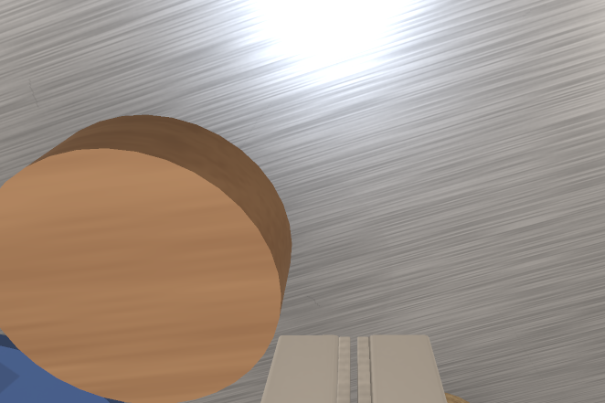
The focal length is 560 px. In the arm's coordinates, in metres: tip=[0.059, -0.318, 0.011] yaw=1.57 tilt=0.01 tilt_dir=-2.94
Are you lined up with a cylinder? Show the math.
Cylinder: pixel (138, 260)
Spot straight below the gripper: (354, 209)
Error right in the image: about -0.044 m
Error up in the image: about -0.001 m
Image right, in the arm's axes = (cos(yaw), sin(yaw)) = (cos(1.57), sin(1.57)) = (0.001, 1.000)
Image up, in the arm's axes = (-sin(yaw), cos(yaw)) = (-1.000, 0.001)
Move = error right * image right + error up * image up = -0.044 * (0.001, 1.000) + (-0.001) * (-1.000, 0.001) = (0.001, -0.044) m
Goal = tip + move = (0.059, -0.318) + (0.001, -0.044) = (0.060, -0.362) m
Distance to move = sqrt(0.001^2 + (-0.044)^2) = 0.044 m
Lined up (within 0.02 m)? 0.044 >= 0.02, so no
